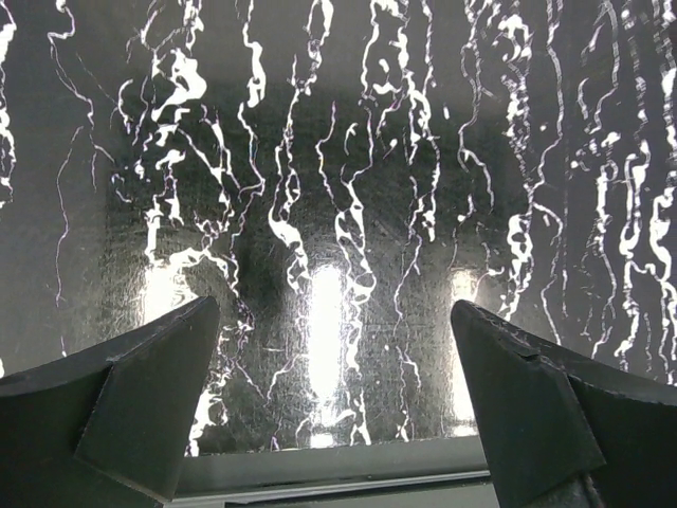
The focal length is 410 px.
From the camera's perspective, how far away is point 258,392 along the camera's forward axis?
0.32m

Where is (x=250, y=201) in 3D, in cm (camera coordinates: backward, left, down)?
(-32.7, 7.1, -4.5)

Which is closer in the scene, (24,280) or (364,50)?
(24,280)

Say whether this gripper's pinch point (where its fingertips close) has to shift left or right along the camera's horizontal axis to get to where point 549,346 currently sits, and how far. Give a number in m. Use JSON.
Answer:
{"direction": "right", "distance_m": 0.053}

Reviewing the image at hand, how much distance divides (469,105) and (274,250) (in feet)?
0.72

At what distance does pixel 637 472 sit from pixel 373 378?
295 millimetres

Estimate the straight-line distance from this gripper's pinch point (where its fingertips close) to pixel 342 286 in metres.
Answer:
0.19

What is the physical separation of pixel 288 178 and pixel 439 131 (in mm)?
143

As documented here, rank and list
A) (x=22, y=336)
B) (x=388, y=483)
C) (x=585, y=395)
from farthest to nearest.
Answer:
(x=388, y=483) > (x=22, y=336) > (x=585, y=395)

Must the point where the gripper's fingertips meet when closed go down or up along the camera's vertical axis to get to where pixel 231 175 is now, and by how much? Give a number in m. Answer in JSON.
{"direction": "up", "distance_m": 0.084}

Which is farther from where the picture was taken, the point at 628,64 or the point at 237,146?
the point at 628,64

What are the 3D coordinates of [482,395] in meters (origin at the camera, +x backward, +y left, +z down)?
(-0.122, -0.042, 0.041)

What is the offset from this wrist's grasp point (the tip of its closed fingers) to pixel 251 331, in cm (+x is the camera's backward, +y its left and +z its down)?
(-17.5, 6.8, 3.9)

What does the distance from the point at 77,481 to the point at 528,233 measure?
391 millimetres

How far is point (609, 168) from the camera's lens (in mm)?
411

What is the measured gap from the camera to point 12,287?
286 millimetres

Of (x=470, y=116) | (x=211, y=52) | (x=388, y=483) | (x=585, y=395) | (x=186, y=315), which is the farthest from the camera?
(x=470, y=116)

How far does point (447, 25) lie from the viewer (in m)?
0.37

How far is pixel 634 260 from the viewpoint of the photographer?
0.41 meters

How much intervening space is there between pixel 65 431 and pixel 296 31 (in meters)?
0.35

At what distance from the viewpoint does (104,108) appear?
0.994ft

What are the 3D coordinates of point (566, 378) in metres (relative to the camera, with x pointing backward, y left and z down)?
(-0.080, -0.045, 0.024)

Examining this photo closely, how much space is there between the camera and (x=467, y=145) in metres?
0.37

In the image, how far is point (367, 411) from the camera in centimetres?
34.5

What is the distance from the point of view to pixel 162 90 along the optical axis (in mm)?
313

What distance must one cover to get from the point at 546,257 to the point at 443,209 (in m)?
0.12

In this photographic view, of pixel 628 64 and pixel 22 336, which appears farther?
pixel 628 64
